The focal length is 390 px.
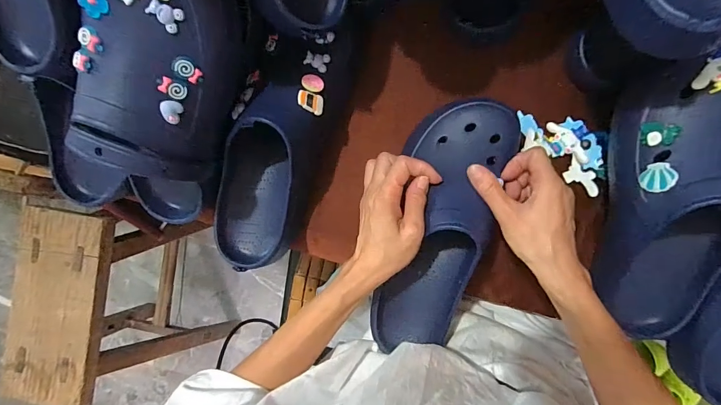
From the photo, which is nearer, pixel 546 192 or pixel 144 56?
pixel 144 56

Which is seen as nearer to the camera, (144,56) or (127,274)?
(144,56)

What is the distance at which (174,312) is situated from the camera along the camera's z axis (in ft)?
3.481

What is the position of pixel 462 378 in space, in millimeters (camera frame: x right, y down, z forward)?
(93, 161, 353)

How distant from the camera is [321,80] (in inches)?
15.87

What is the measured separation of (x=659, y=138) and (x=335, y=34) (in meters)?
0.321

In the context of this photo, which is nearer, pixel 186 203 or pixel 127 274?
pixel 186 203

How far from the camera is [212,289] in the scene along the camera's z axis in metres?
1.202

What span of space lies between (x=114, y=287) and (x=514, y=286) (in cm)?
128.2

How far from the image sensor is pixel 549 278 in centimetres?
33.5

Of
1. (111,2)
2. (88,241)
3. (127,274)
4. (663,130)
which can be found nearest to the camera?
(111,2)

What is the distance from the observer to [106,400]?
1300 millimetres

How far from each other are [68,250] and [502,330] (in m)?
0.730

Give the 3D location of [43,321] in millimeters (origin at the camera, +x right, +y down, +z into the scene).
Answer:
(-573, 216, 700)

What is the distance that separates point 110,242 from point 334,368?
550 millimetres

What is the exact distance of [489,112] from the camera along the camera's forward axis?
404mm

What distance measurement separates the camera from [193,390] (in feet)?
1.196

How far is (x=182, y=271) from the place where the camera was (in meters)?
1.061

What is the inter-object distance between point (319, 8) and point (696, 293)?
18.28 inches

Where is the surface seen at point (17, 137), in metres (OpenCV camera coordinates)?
(-0.424, -0.080, 0.478)

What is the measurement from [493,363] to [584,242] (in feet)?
0.561

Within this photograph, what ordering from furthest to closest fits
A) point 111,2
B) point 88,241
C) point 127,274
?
1. point 127,274
2. point 88,241
3. point 111,2

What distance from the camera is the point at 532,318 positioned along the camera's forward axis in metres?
0.515
